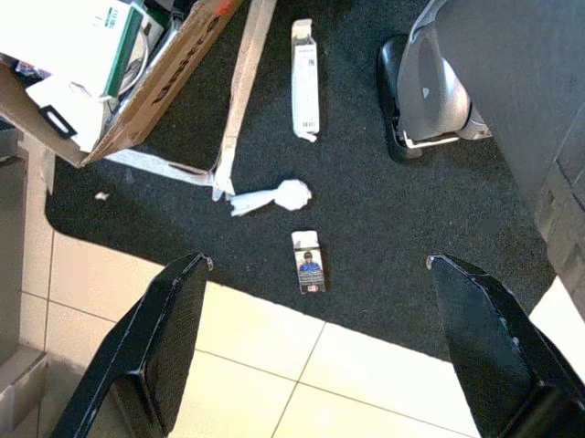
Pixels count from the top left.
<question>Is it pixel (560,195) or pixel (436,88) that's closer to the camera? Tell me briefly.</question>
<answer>pixel (560,195)</answer>
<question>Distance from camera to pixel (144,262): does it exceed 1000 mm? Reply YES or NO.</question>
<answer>NO.</answer>
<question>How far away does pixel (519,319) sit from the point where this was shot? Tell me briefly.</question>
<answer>Looks like 75 mm.</answer>
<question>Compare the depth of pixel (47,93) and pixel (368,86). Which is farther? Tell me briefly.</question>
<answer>Pixel (368,86) sits farther back.</answer>
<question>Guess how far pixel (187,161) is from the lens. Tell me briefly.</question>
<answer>About 640 mm from the camera.</answer>
